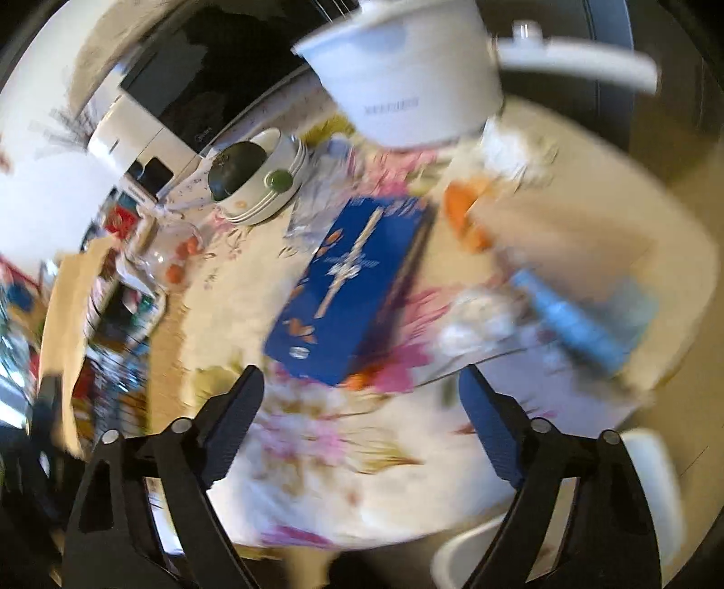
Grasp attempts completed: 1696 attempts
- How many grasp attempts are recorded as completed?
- 1696 attempts
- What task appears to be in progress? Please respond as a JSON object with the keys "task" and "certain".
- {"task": "possibly reaching toward or tidying items on a cluttered table", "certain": false}
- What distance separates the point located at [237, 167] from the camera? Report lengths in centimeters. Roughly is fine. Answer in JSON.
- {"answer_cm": 33}
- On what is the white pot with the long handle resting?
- On the table
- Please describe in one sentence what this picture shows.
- The picture shows two dark gripper fingers in front of a cluttered table with a floral cover, on which there are a blue box, a white pot with a handle, stacked bowls and various other items.
